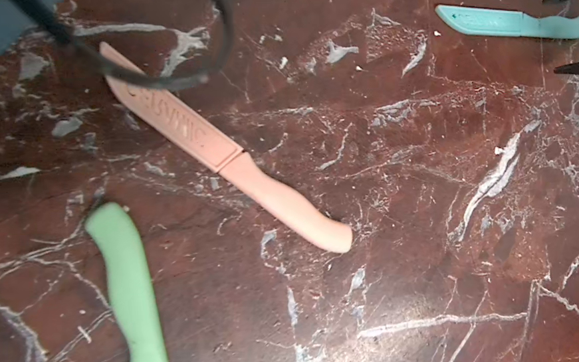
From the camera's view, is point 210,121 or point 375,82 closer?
point 210,121

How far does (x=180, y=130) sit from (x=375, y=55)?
0.137 meters

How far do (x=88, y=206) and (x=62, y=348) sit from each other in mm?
64

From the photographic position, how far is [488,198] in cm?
32.6

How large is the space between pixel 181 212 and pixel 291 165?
0.066 metres

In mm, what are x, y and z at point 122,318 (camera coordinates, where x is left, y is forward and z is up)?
(77, 253, -62)

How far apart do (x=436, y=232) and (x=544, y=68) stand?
0.179 metres

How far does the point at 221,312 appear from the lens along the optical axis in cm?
27.3

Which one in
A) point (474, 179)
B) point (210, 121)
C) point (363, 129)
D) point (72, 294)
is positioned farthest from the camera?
point (474, 179)

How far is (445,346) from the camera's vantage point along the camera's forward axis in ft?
1.011

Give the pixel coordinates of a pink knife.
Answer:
(236,161)

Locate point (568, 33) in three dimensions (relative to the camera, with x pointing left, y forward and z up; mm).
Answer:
(-256, 357, 128)

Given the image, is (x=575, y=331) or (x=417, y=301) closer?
(x=417, y=301)

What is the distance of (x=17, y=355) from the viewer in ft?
0.821

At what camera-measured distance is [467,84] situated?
1.074 feet

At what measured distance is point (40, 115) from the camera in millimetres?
258

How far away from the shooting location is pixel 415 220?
308 mm

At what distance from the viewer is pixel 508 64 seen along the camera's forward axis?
1.113 feet
